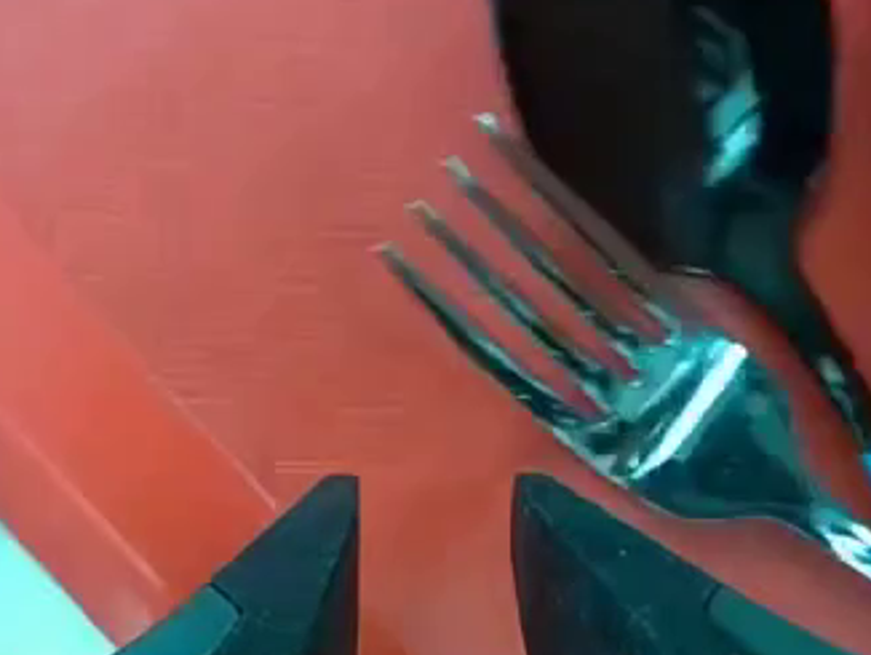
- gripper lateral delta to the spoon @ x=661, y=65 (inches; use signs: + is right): 1.1
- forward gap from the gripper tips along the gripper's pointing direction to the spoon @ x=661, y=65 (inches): 0.9
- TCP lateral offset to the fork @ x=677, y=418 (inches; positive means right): 1.2
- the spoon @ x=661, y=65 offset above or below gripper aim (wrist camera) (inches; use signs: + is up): 2.1
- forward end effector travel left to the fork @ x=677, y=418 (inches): 0.3
